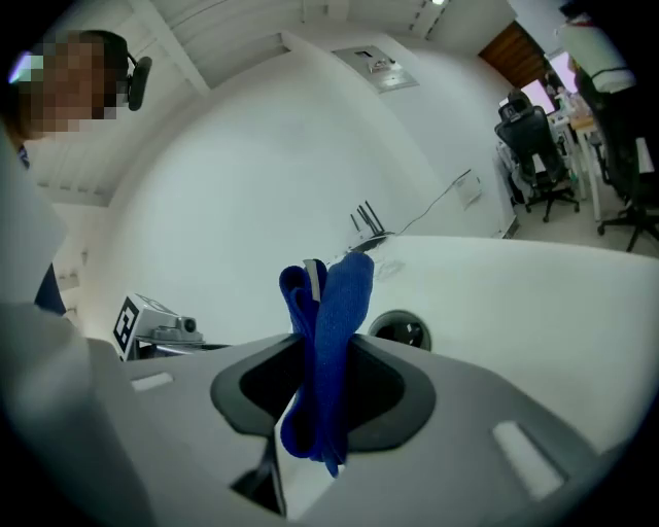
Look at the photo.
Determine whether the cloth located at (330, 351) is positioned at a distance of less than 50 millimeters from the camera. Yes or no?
no
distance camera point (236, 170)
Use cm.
Around 89.4 centimeters.
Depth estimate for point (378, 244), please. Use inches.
Maybe 30.4 inches.
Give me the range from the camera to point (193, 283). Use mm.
Roughly 961 millimeters from the viewpoint.
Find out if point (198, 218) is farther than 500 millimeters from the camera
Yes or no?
yes
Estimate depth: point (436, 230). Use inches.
Somewhere near 34.1 inches.
